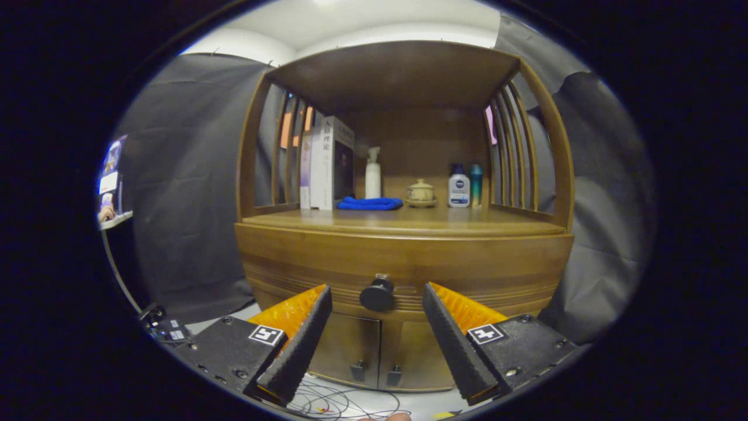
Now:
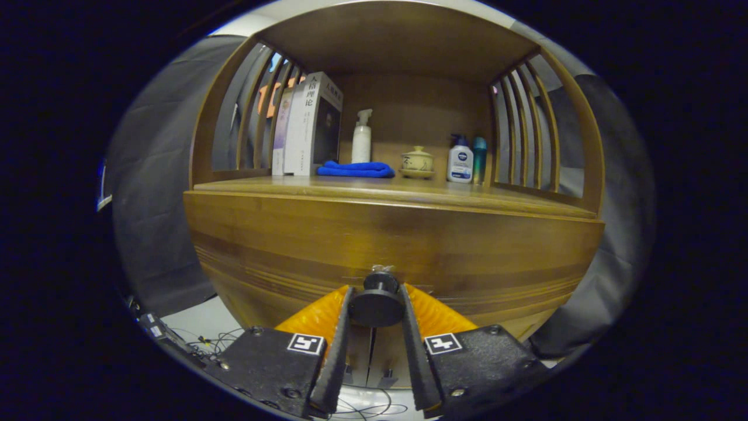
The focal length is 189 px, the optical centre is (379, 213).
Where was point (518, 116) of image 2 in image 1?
[505, 141]
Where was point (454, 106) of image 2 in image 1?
[451, 136]
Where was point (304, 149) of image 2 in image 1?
[326, 188]
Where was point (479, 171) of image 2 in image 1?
[477, 194]
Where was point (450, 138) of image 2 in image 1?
[449, 167]
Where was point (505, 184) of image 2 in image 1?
[498, 205]
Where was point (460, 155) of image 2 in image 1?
[458, 183]
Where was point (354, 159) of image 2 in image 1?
[367, 193]
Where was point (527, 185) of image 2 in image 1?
[515, 205]
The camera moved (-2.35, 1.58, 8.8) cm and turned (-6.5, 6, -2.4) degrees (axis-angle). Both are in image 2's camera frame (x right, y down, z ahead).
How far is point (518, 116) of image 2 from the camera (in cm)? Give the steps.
Match in image 1: (505, 141)
Lens distortion: too large to triangulate
Estimated depth ≈ 26.2 cm
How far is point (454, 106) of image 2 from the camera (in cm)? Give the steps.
Match in image 1: (451, 136)
Lens distortion: too large to triangulate
Estimated depth ≈ 40.1 cm
